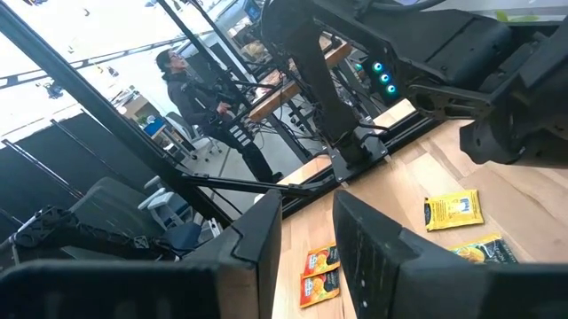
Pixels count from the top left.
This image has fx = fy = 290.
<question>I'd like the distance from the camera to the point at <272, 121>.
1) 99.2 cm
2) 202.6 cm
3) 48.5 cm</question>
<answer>2</answer>
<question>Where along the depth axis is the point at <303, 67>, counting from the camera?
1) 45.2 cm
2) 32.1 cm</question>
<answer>1</answer>
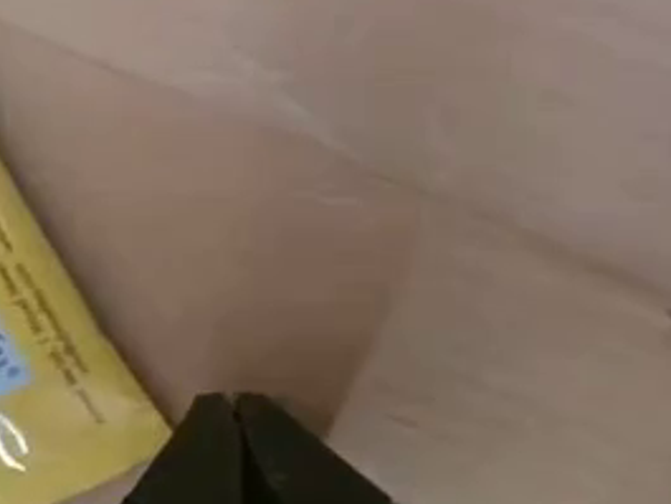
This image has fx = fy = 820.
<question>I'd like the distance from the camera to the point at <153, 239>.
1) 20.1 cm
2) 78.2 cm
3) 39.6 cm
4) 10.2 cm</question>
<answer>4</answer>
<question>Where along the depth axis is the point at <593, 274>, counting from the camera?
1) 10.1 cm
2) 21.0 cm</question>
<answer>1</answer>
